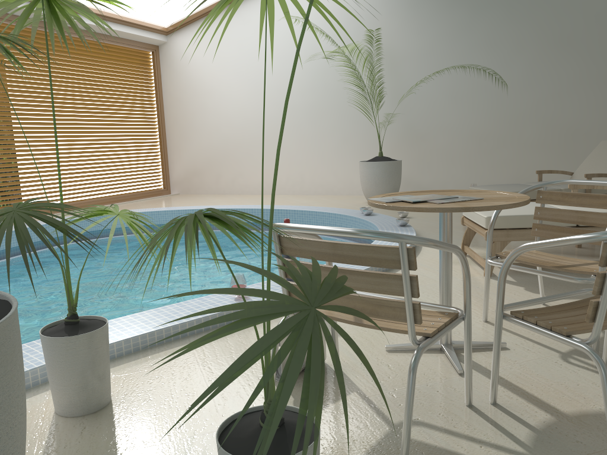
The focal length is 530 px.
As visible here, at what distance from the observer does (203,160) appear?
10.6 m

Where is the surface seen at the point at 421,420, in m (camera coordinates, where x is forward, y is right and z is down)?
(1.87, 0.42, 0.69)

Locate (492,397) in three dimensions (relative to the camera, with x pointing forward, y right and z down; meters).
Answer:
(1.95, 0.70, 0.63)

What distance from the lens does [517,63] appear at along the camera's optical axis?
792 cm

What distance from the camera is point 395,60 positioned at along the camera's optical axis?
341 inches

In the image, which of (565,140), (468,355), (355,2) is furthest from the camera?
(355,2)

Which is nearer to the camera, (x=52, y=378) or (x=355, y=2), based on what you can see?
(x=52, y=378)

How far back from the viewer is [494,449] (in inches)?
66.2

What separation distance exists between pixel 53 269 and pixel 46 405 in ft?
13.0

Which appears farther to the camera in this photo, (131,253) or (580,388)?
(131,253)

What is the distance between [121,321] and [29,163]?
6602mm

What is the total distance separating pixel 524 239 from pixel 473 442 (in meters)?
2.24

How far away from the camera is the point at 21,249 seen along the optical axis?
1598 mm

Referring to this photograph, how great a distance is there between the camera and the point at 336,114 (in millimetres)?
9253

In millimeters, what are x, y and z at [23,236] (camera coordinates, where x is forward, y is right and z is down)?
(1608, -857, 26)

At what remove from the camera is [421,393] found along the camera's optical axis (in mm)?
2063

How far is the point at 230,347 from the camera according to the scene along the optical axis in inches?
103

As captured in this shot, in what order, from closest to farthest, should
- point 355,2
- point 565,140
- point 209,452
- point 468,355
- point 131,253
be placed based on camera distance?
1. point 209,452
2. point 468,355
3. point 131,253
4. point 565,140
5. point 355,2

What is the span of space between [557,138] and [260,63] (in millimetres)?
5234

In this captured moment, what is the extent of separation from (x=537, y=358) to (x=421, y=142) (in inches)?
265

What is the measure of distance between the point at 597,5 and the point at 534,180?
2561 millimetres

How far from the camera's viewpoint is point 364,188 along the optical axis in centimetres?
808

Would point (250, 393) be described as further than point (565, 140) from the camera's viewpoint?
No
